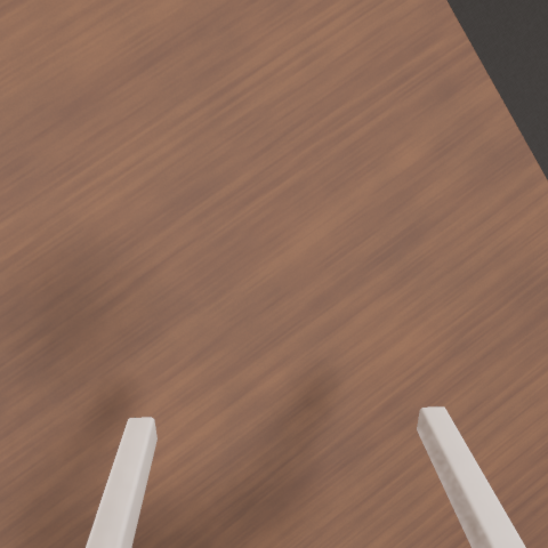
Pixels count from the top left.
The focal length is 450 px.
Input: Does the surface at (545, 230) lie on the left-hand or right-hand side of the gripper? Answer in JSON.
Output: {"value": "right"}
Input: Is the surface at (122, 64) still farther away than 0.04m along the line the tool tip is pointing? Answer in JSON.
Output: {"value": true}
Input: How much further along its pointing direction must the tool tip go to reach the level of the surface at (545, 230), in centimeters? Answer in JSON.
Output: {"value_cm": 10.3}
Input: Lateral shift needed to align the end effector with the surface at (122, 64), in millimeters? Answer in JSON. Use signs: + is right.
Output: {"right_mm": -64}
